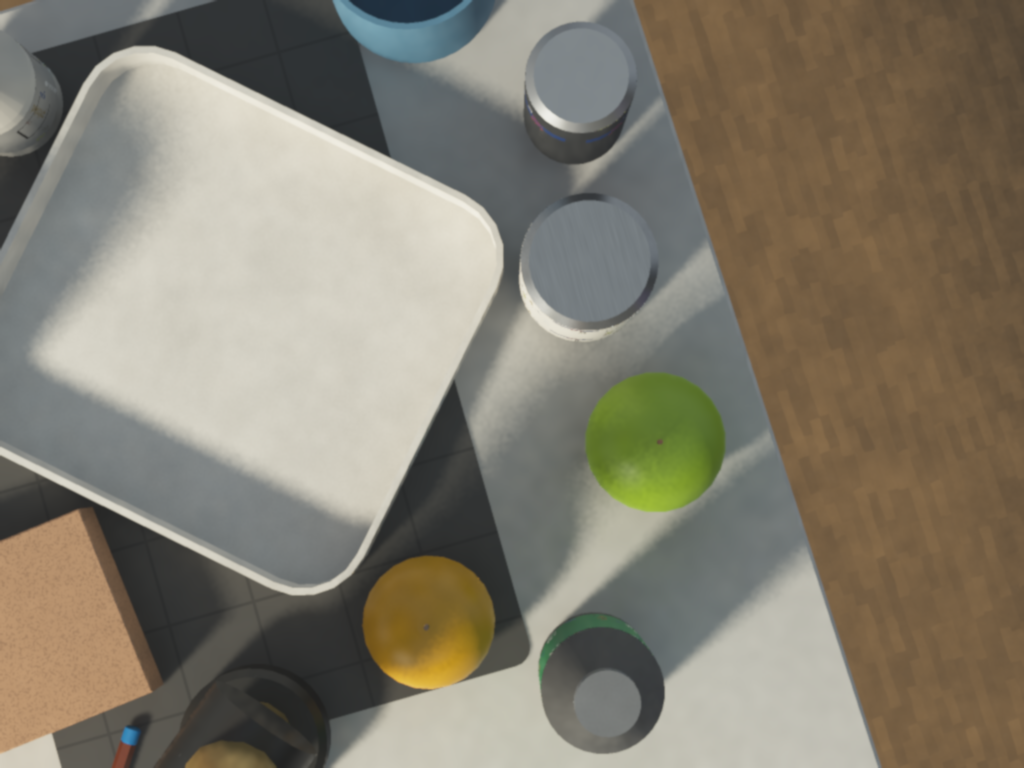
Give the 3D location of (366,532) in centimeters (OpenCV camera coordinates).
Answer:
(-7.6, 7.8, 125.3)

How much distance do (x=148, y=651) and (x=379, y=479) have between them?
150 mm

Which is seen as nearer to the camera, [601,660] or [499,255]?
[601,660]

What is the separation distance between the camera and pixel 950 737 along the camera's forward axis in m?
2.13

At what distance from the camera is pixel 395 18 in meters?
1.26

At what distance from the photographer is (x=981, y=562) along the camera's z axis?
213.8 cm

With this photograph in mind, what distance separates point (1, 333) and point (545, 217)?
311 millimetres

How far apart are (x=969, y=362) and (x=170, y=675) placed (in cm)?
108.0

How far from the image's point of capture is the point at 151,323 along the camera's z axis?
4.121 ft

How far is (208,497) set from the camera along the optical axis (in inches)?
49.35

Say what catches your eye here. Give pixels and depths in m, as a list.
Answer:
- tray (233, 319): 1.256 m
- can (578, 92): 1.129 m

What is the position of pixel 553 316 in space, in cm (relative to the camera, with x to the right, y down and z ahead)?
(2.0, -3.2, 114.1)

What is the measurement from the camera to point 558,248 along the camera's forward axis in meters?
1.14

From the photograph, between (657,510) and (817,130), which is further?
(817,130)

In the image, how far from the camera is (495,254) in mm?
1257

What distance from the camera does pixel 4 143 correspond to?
1.21 metres

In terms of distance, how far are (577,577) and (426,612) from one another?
0.330 ft

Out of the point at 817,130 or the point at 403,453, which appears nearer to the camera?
the point at 403,453
